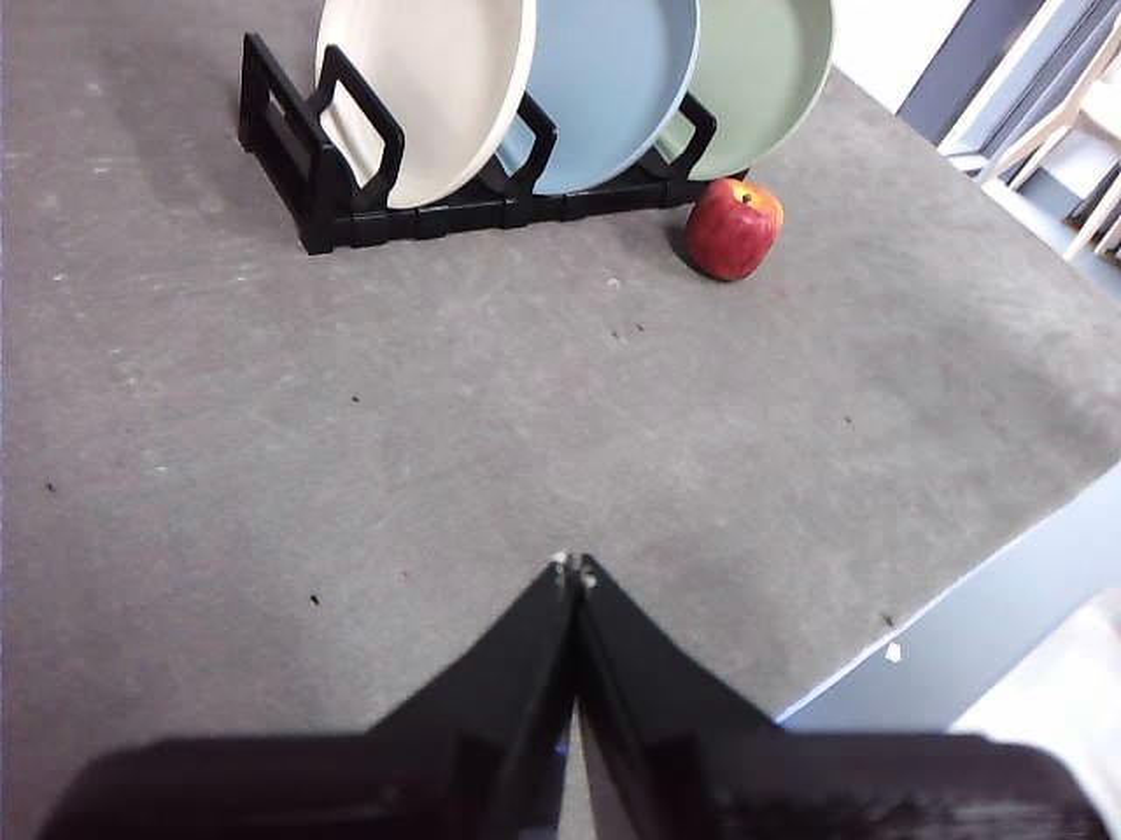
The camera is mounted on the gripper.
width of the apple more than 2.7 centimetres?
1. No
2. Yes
2. Yes

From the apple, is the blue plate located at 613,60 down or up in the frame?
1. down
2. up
2. up

